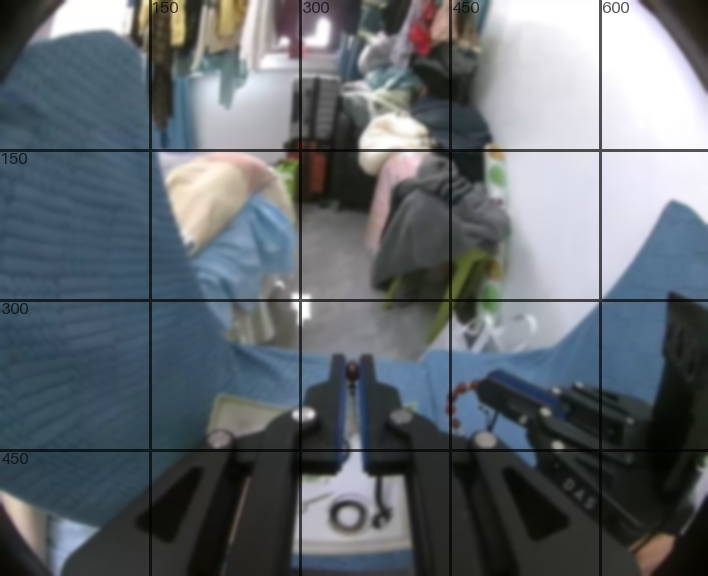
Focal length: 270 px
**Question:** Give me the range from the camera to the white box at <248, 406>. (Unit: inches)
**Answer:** approx. 11.1 in

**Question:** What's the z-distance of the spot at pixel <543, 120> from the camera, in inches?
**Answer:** approx. 24.9 in

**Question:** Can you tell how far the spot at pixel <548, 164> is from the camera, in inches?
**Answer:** approx. 25.8 in

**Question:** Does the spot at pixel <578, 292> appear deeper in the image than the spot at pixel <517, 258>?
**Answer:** no

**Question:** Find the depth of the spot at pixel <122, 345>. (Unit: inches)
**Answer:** approx. 7.3 in

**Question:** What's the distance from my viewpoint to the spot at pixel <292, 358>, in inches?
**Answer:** approx. 17.8 in

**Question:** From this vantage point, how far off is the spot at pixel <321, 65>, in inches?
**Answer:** approx. 57.0 in

